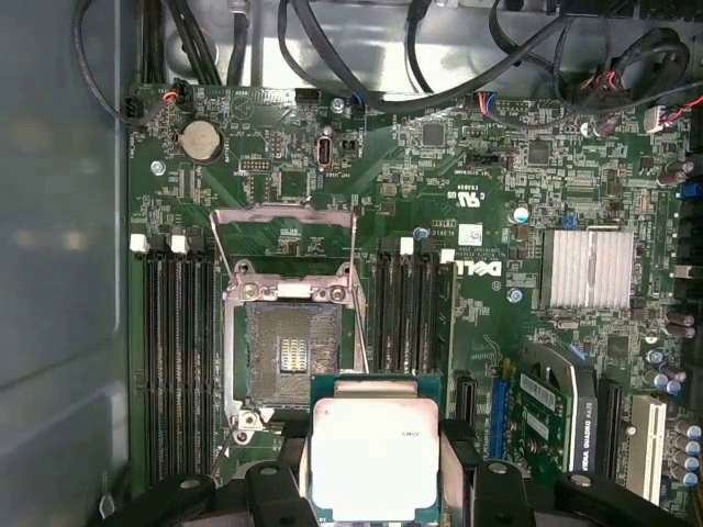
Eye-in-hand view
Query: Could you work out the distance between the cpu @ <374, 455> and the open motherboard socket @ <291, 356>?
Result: 0.106m
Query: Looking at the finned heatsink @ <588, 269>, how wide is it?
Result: 0.047m
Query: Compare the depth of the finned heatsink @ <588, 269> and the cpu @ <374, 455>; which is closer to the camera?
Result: the cpu
